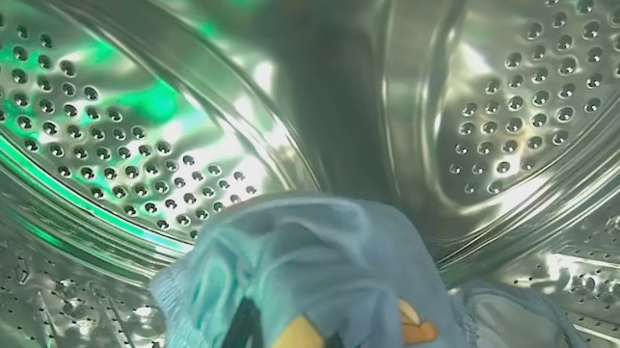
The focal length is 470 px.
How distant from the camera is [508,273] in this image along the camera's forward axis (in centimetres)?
32.5

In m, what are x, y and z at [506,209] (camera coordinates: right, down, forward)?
(0.131, 0.024, 0.319)

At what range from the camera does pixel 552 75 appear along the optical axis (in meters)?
0.275

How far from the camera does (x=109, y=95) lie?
29.3 cm

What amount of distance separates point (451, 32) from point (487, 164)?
87 mm

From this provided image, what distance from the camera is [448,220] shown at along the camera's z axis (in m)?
0.328

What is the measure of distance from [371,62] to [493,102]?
7.8 cm

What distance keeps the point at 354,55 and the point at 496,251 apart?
169 millimetres

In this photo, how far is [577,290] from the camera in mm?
283

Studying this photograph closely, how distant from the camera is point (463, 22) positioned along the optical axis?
0.269 meters

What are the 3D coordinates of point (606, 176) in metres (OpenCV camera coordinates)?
(0.182, 0.002, 0.294)

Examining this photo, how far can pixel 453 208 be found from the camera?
32.4 cm

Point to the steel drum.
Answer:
[83, 131]

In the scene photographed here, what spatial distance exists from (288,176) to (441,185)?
0.102 meters

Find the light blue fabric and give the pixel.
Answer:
[345,266]

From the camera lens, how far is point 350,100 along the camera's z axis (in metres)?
0.291
